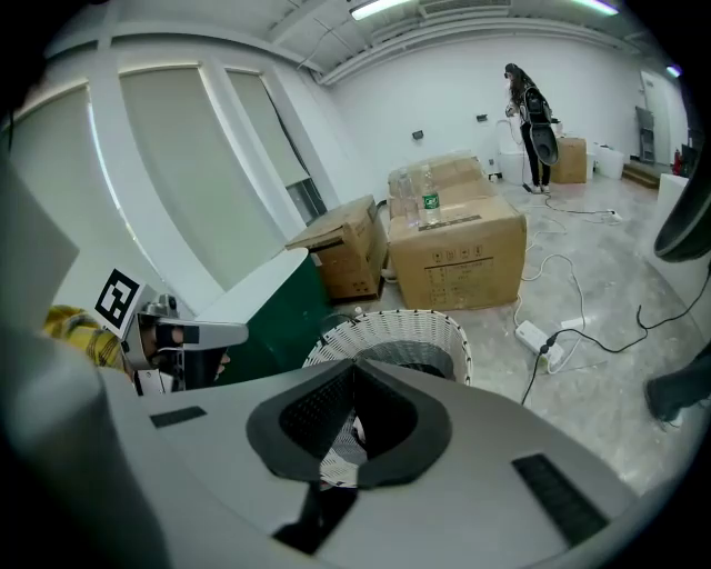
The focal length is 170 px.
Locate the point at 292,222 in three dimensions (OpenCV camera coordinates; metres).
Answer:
(-0.571, -0.495, 1.382)

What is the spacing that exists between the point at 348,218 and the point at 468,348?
0.859 meters

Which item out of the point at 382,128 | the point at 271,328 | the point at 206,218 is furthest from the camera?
the point at 382,128

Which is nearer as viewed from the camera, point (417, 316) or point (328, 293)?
point (417, 316)

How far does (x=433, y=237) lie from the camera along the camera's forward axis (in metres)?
0.593

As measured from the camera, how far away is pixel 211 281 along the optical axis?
0.790 meters

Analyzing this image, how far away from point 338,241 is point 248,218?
89.7cm

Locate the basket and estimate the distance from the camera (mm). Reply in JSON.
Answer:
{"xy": [411, 328], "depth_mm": 443}

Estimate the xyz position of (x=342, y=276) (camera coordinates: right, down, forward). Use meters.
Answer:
(-0.090, -0.018, 1.000)

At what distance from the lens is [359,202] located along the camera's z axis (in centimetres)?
120.9

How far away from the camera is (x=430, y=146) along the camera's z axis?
2.221m

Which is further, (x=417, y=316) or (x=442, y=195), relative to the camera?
(x=442, y=195)

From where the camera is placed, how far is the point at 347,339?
490 mm

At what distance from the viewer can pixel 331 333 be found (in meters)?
0.463

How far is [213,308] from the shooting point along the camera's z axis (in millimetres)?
756

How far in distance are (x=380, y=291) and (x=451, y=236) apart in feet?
2.134

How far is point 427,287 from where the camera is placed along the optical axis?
0.734 metres

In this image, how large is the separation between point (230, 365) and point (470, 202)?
3.526ft
